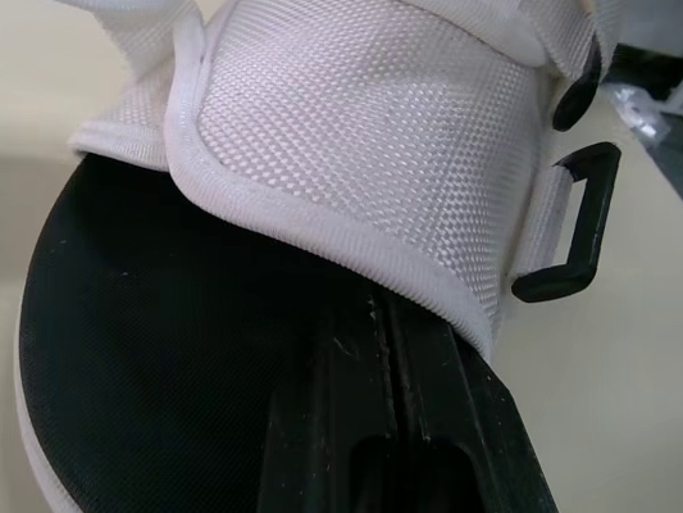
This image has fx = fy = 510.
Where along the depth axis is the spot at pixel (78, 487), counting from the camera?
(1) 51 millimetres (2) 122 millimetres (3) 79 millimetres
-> (3)
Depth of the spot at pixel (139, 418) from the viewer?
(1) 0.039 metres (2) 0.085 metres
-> (2)
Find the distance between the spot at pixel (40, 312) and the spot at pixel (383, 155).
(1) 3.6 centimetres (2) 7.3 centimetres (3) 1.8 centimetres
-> (2)
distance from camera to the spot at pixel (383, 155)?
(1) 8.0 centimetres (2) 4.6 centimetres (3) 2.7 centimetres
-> (1)
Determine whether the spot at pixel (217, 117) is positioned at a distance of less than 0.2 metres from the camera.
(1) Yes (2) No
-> (1)
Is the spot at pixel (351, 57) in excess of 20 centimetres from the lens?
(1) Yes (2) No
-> (2)
